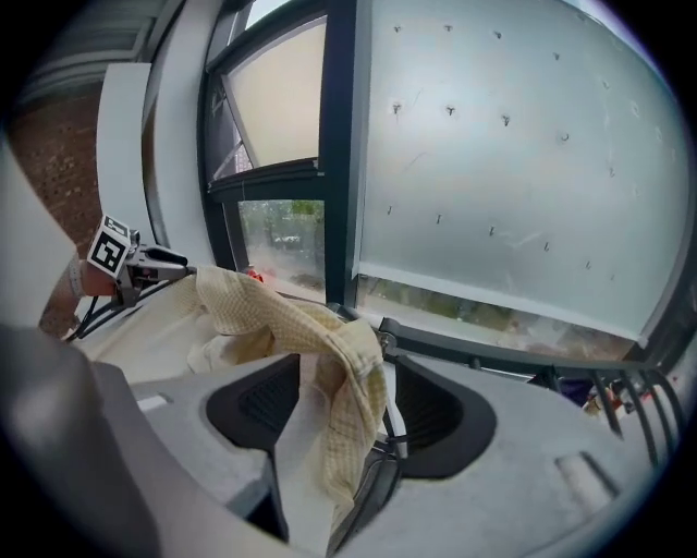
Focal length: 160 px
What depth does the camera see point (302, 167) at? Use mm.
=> approx. 447 millimeters
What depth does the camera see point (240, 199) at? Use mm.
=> approx. 630 millimeters
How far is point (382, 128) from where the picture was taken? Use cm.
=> approx. 37.0 centimeters
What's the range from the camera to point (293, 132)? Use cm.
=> approx. 60.1 centimeters
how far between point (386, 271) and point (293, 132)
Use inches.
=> approx. 29.7 inches
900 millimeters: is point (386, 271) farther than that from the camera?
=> no
